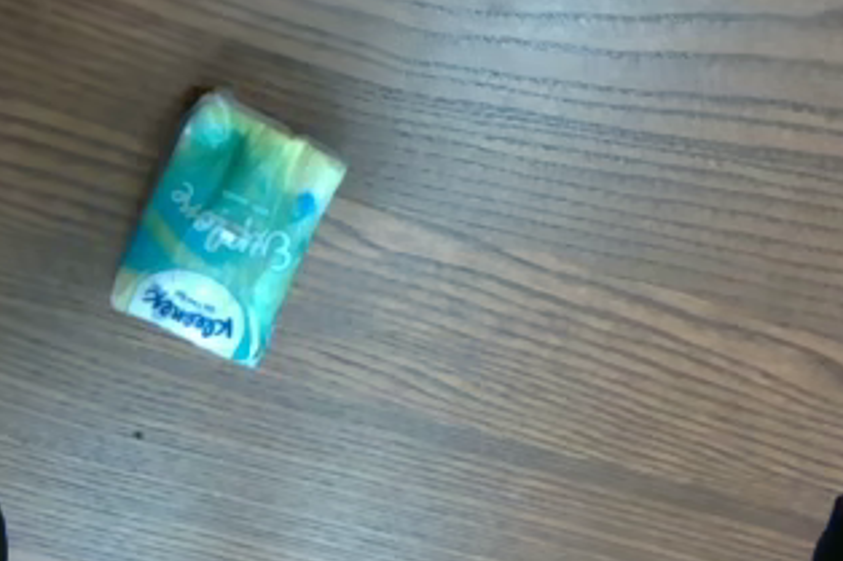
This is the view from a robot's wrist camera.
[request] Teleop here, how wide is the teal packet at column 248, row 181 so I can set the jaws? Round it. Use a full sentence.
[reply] Side to side, the width of the teal packet at column 248, row 181 is about 2 in.
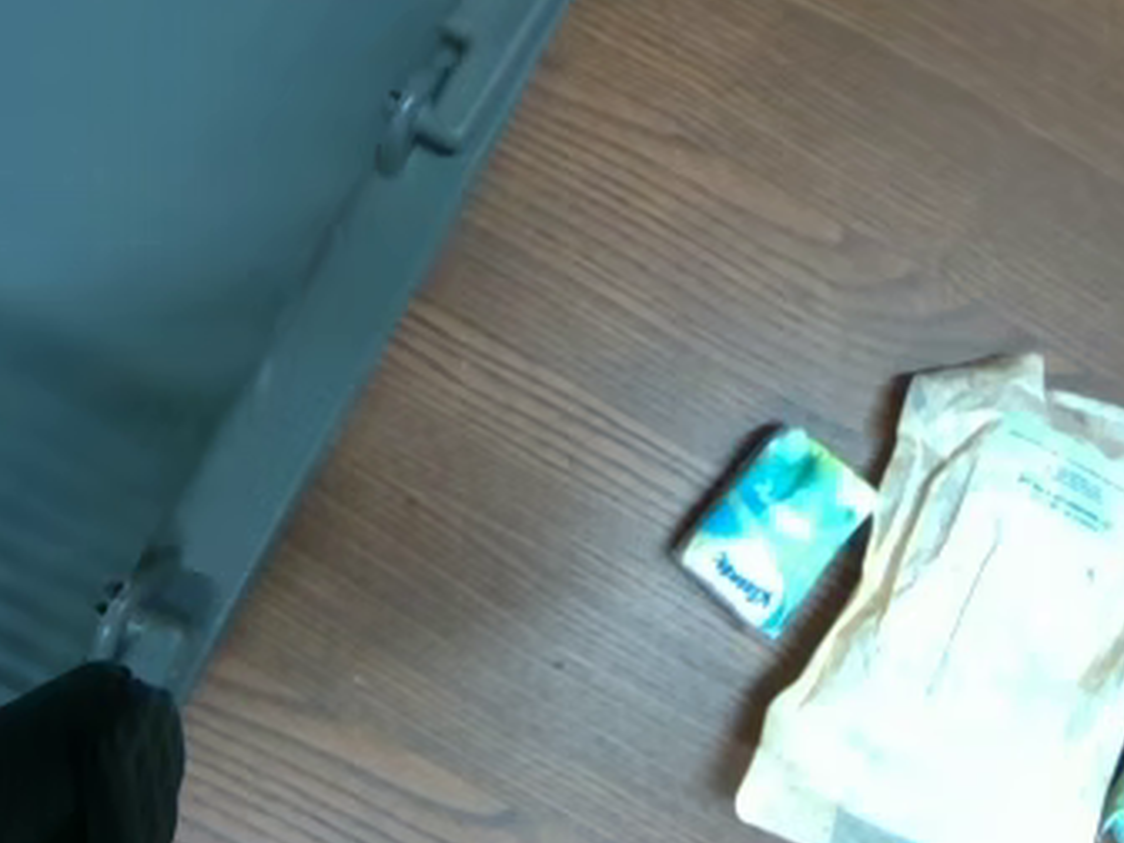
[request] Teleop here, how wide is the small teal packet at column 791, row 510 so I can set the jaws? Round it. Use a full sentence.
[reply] Side to side, the width of the small teal packet at column 791, row 510 is about 2 in.
